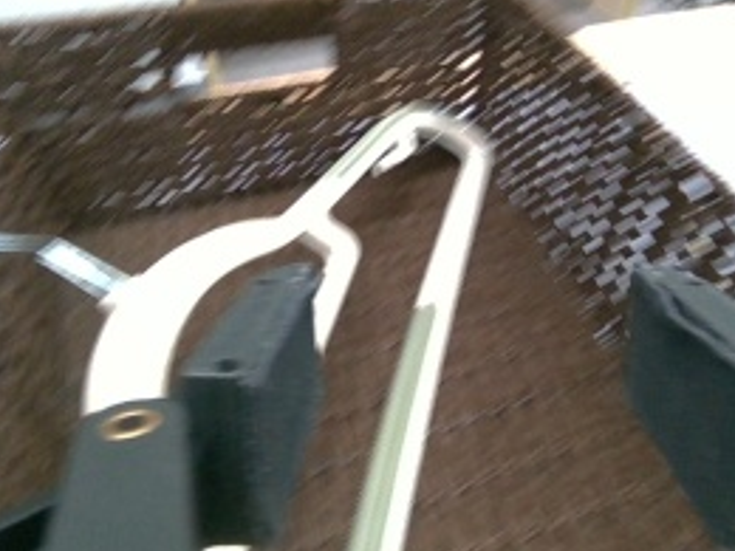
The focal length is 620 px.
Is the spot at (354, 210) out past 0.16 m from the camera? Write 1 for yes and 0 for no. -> 1
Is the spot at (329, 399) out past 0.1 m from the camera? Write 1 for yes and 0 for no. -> 1
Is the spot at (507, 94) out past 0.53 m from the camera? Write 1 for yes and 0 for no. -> 0
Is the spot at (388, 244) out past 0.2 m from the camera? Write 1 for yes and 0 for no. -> 1
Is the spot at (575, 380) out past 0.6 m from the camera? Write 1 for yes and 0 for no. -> 0
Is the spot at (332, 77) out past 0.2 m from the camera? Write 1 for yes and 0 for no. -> 1
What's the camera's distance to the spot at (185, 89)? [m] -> 0.319
